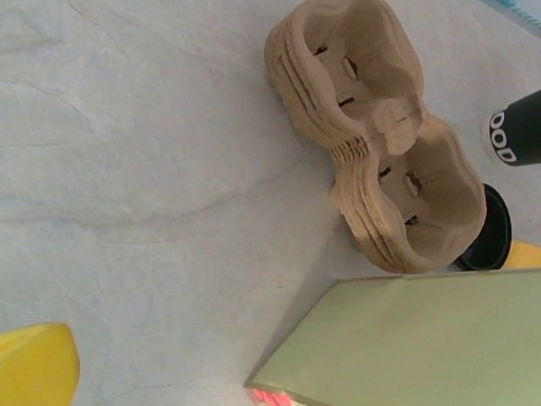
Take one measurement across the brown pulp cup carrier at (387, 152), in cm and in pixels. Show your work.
Actual size ~ 21.1 cm
Edges: (308, 0), (446, 265)
Apparent size = sqrt((446 - 308)**2 + (265 - 0)**2) = 299 px
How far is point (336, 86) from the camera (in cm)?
38.1
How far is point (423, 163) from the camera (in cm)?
39.1
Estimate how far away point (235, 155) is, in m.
0.36
